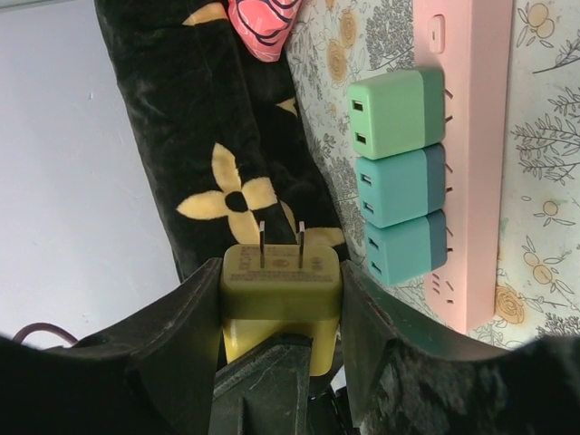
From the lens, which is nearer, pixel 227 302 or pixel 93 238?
pixel 227 302

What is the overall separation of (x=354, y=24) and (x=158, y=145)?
0.289 m

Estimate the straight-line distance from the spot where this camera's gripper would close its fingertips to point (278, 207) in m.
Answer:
0.292

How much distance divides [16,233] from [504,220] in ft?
2.429

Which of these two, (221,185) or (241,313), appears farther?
(221,185)

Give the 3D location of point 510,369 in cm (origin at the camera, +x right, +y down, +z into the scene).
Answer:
(2.3, 1.6, 4.1)

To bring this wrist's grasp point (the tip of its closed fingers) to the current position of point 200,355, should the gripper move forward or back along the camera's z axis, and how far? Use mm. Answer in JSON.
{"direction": "back", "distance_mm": 50}

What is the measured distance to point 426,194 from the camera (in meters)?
0.229

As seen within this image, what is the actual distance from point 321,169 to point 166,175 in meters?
0.197

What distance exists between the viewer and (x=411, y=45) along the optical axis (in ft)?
0.874

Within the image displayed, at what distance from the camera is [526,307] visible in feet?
0.792

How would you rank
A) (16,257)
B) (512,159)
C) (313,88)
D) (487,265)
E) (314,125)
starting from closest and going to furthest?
(512,159) → (487,265) → (313,88) → (314,125) → (16,257)

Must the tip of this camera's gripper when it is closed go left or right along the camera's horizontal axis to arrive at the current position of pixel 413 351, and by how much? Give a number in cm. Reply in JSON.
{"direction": "right", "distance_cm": 2.3}

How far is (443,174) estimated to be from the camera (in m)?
0.228

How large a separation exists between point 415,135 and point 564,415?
19.4 centimetres

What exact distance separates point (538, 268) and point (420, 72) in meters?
0.130

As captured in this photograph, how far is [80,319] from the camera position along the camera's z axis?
69.1 centimetres

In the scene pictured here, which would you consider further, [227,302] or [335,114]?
[335,114]

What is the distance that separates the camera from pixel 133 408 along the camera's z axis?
5.7cm

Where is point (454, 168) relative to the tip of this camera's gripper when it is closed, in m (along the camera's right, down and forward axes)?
(0.096, -0.048, 0.073)

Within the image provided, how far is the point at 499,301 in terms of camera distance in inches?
10.35

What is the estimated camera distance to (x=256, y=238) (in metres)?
0.451

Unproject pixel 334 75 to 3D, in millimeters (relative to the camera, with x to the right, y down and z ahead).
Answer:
(44, -139, 386)

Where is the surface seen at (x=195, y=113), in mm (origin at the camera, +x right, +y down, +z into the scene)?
(-113, -124, 468)

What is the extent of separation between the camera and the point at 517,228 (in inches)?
9.02

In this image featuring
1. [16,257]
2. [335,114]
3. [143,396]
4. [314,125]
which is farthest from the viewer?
[16,257]

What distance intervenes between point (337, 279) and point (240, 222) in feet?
1.104
